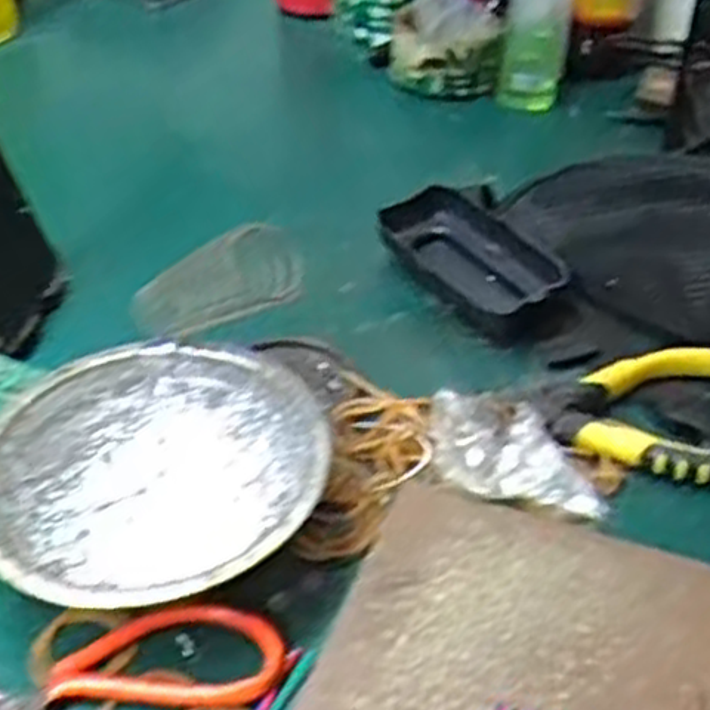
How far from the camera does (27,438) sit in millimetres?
399

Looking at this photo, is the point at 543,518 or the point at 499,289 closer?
the point at 543,518

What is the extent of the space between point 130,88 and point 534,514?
2.129 feet

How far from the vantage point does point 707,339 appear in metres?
0.465

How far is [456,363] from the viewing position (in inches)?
18.99

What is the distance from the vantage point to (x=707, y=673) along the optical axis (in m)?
0.344

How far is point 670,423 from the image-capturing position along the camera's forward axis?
0.443 m

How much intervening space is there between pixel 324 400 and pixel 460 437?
85 millimetres

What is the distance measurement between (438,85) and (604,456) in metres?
0.351

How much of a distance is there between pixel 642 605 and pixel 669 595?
1.1 cm

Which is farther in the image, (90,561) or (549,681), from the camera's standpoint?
(90,561)

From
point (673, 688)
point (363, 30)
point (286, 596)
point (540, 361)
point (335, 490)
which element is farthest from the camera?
point (363, 30)

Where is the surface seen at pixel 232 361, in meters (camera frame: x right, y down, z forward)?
(-0.050, 0.003, 0.416)

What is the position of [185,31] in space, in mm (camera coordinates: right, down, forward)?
(-147, -280, 873)

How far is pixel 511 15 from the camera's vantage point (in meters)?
0.659

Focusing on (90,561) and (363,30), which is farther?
(363,30)

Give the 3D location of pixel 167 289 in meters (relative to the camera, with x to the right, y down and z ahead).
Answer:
(-0.074, -0.026, 0.407)

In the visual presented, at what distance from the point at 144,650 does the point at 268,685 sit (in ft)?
0.163

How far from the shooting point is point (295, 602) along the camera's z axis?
0.376 m

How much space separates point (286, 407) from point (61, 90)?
623 mm

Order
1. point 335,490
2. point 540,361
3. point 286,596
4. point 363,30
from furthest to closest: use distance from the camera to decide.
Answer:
point 363,30
point 540,361
point 335,490
point 286,596

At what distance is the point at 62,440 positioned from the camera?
1.352ft

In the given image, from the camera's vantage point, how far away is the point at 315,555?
0.390m
